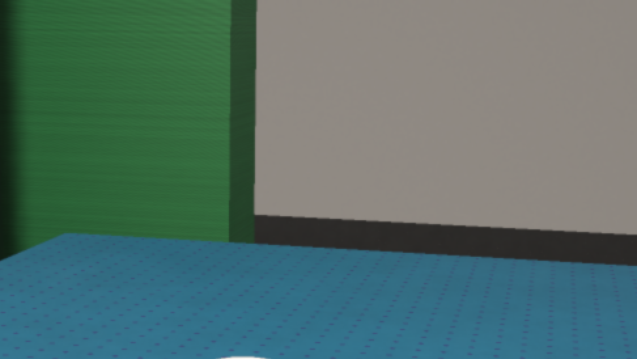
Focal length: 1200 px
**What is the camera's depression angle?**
8 degrees.

